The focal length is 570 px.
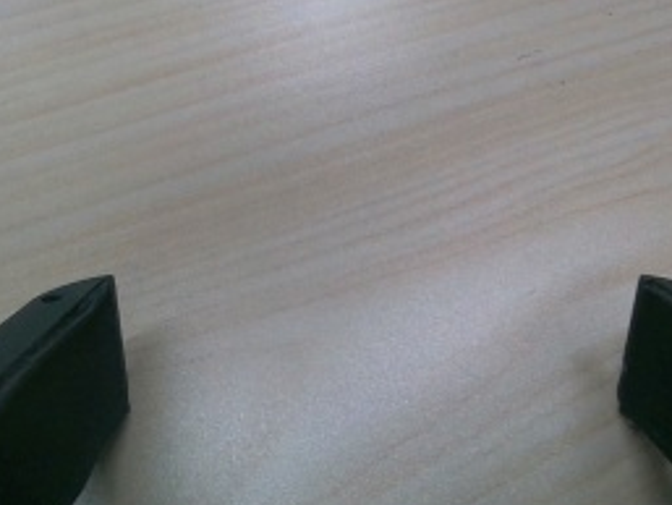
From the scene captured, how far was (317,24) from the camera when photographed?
147 mm

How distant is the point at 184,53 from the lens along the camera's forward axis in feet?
0.462

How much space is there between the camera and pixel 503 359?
0.346 ft

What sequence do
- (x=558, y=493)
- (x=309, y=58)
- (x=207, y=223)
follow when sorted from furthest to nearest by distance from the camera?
(x=309, y=58), (x=207, y=223), (x=558, y=493)

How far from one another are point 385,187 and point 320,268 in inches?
0.95

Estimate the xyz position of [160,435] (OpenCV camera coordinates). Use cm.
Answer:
(-3.1, 3.2, 9.7)

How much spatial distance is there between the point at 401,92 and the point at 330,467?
0.284ft

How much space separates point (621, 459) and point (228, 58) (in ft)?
0.394

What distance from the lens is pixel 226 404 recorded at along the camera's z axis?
0.327 feet

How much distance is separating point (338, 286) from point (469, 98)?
0.193ft

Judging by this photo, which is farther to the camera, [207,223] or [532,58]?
[532,58]

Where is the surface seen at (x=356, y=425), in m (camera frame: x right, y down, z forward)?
(0.004, 0.030, 0.099)

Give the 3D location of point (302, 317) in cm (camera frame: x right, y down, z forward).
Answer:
(-0.7, 1.3, 10.8)

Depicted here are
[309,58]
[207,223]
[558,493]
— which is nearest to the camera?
[558,493]

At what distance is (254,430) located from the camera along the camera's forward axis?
98 millimetres

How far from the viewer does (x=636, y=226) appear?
120mm

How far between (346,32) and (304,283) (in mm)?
72

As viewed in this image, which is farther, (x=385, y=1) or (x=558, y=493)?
(x=385, y=1)

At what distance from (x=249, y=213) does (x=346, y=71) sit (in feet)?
0.151

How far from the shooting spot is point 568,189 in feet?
0.409

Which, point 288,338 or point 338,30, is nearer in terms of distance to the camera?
point 288,338

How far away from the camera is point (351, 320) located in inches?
4.26

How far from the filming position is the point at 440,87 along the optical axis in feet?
0.452
